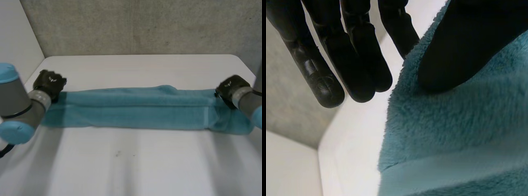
Prompt: Let me know the depth of point 442,1. (Unit: centimetres) Return JSON.
Response: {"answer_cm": 42.1}

Prompt: Could you work out the distance between point 286,73 and point 289,156 (centimetres)? Return JSON.
Response: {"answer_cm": 21.7}

Prompt: How long would a straight line from point 279,55 to point 397,60 be (centimetres)? Return JSON.
Response: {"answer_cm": 31.2}

